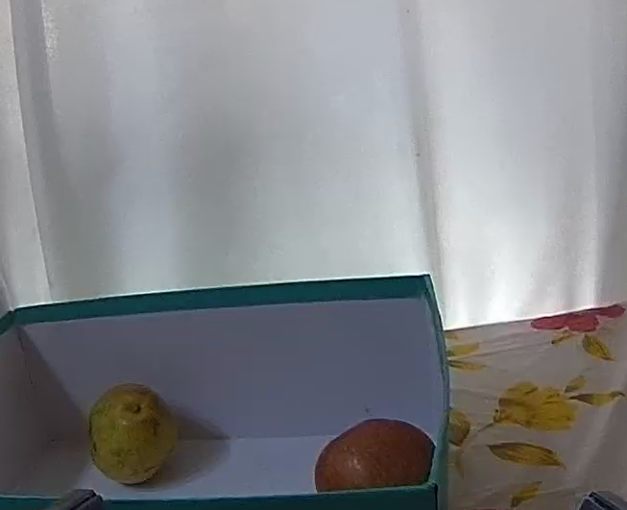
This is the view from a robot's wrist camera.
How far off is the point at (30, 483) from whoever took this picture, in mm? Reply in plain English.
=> It's 450 millimeters away.
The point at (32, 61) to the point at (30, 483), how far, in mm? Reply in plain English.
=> Looks like 303 millimeters.
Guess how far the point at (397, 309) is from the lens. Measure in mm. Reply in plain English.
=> I'd say 430 millimeters.
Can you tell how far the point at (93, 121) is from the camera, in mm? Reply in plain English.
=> About 523 millimeters from the camera.
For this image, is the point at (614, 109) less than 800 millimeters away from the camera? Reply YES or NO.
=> YES
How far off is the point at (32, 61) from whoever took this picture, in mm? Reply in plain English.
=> I'd estimate 489 millimeters.
